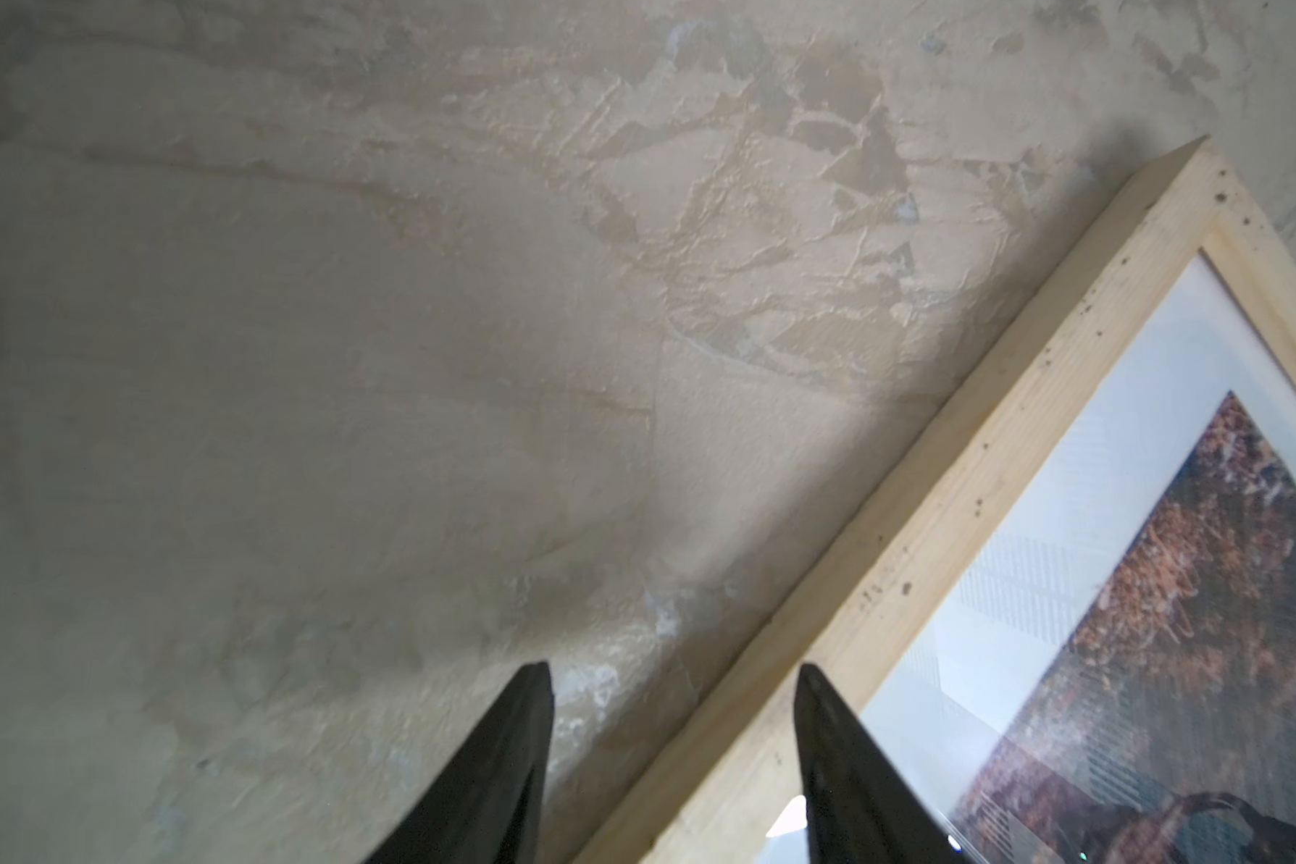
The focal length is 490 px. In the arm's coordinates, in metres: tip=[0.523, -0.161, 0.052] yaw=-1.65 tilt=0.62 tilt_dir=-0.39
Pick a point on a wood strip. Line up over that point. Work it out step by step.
Wood strip: pixel (703, 804)
Where the gripper would land: (642, 647)
Offset right in the image ≈ 0.011 m
Offset up in the image ≈ -0.027 m
Image right, in the arm's axes = (cos(yaw), sin(yaw)) = (cos(-1.65), sin(-1.65)) = (-0.079, -0.997)
Image up, in the arm's axes = (-sin(yaw), cos(yaw)) = (0.997, -0.079)
Move = offset right × image right + offset up × image up = 0.011 × (-0.079, -0.997) + (-0.027) × (0.997, -0.079) = (-0.028, -0.009) m
Target = tip + move = (0.523, -0.161) + (-0.028, -0.009) = (0.495, -0.170) m
Length of the move = √((-0.028)² + (-0.009)²) = 0.029 m
Lined up before the move (within 0.02 m)? 0.029 ≥ 0.02, so no
